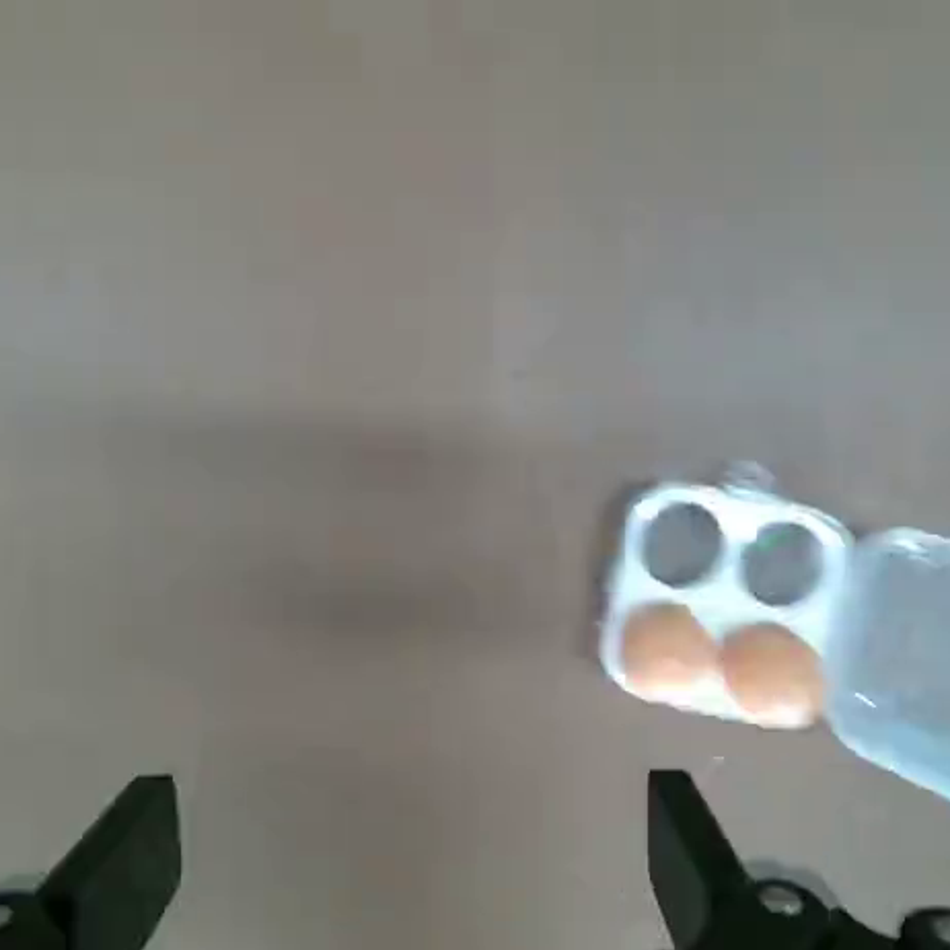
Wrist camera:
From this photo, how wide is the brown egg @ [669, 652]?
around 1.7 in
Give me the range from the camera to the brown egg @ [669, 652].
around 14.2 in
